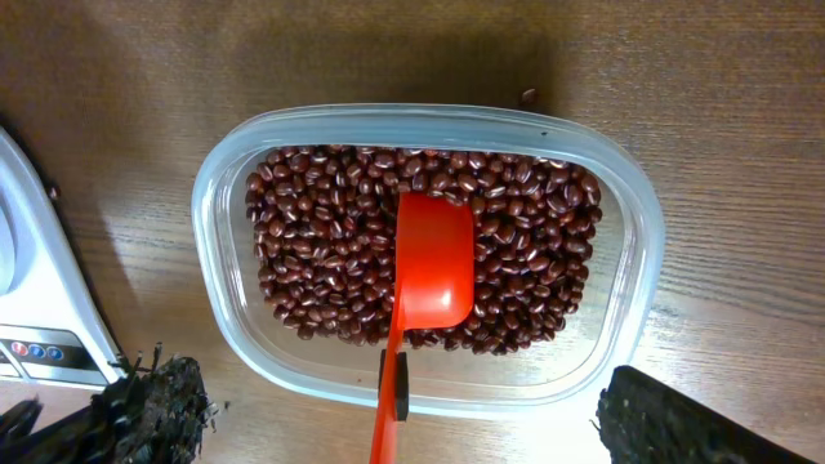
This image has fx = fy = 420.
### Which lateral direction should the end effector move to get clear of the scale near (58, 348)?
Right

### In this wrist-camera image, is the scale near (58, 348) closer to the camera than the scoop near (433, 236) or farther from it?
Farther

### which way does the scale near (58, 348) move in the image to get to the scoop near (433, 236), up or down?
Up

